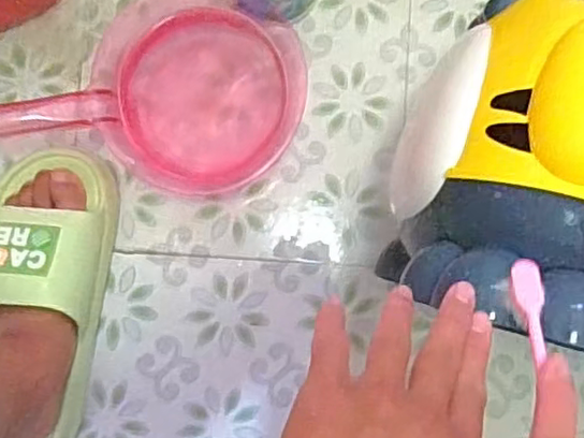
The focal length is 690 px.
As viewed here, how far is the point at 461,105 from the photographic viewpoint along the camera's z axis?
1.313 feet

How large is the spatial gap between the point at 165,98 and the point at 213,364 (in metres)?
0.239

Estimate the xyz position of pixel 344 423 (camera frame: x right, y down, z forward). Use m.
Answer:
(0.018, 0.071, 0.239)

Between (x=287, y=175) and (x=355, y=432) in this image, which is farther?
(x=287, y=175)

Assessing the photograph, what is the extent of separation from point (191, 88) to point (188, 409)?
0.931 ft

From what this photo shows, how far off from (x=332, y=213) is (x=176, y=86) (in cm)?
17.8

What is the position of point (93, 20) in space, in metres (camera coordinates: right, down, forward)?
(-0.182, -0.182, 0.635)

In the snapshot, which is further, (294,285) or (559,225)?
(294,285)

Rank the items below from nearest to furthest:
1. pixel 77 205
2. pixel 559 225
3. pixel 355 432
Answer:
pixel 355 432 < pixel 559 225 < pixel 77 205

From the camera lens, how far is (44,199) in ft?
1.926

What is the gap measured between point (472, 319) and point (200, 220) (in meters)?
0.343

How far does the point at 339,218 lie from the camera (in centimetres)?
62.9

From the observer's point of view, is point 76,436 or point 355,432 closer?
point 355,432

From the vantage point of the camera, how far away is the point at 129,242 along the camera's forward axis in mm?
619

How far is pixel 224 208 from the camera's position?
24.50 inches

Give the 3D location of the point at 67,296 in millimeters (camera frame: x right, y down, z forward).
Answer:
(-182, 63, 561)

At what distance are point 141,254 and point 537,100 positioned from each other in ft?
1.250

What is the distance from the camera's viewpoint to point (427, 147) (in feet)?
1.387

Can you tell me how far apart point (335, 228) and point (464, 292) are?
30.1 cm

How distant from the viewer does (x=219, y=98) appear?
0.613 metres

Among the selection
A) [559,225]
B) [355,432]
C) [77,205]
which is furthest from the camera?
[77,205]

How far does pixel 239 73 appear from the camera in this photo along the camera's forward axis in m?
0.611

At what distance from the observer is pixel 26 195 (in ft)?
1.933
